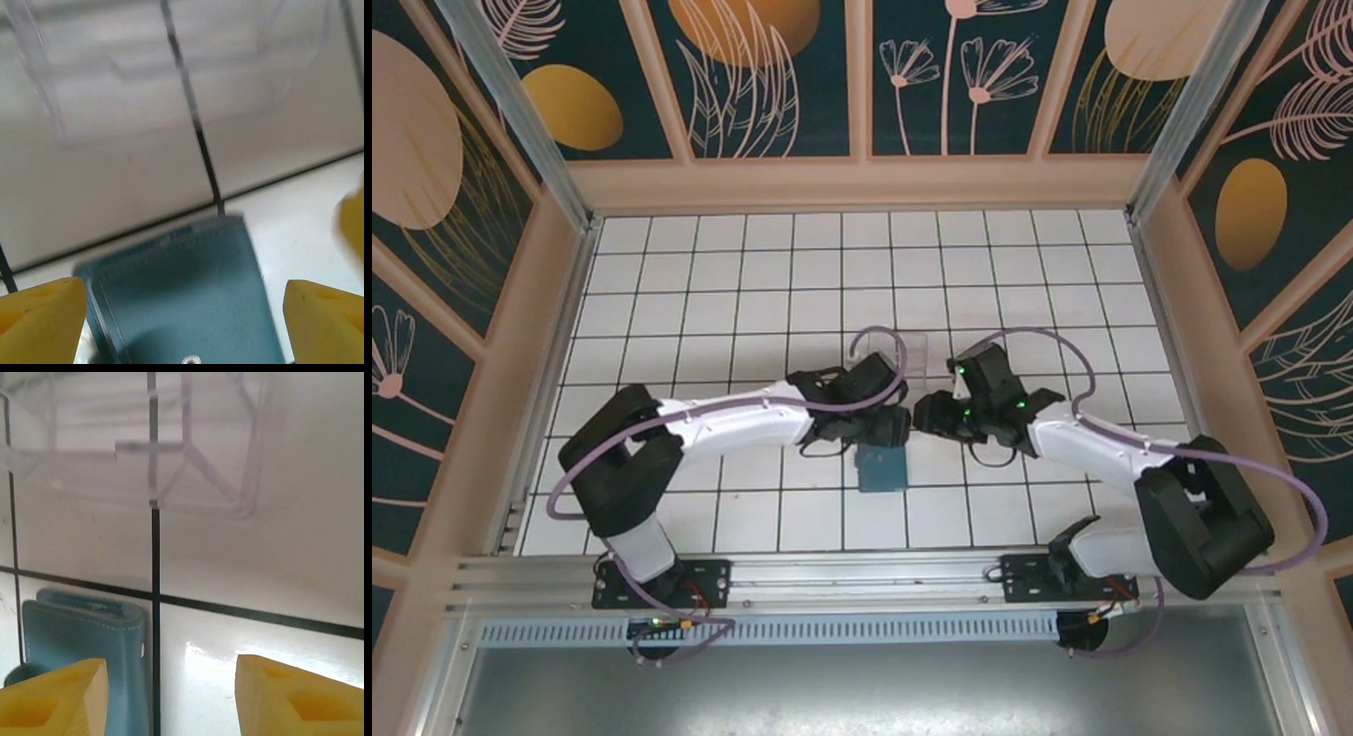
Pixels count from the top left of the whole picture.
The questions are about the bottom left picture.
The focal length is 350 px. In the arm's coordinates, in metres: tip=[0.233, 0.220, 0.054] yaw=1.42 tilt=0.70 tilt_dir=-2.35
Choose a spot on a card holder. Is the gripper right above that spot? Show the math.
Card holder: at (89, 640)
Spot straight below the gripper: (238, 630)
Error right in the picture ≈ -0.057 m
Error up in the picture ≈ -0.009 m
Picture right, in the arm's axes = (cos(yaw), sin(yaw)) = (cos(1.42), sin(1.42)) = (0.150, 0.989)
Picture up, in the arm's axes = (-sin(yaw), cos(yaw)) = (-0.989, 0.150)
Move = error right × picture right + error up × picture up = -0.057 × (0.150, 0.989) + (-0.009) × (-0.989, 0.150) = (0.000, -0.058) m
New position = tip + move = (0.233, 0.220) + (0.000, -0.058) = (0.233, 0.162) m
Distance to move = √(0.000² + (-0.058)²) = 0.058 m
Lined up (within 0.02 m)? 0.058 ≥ 0.02, so no
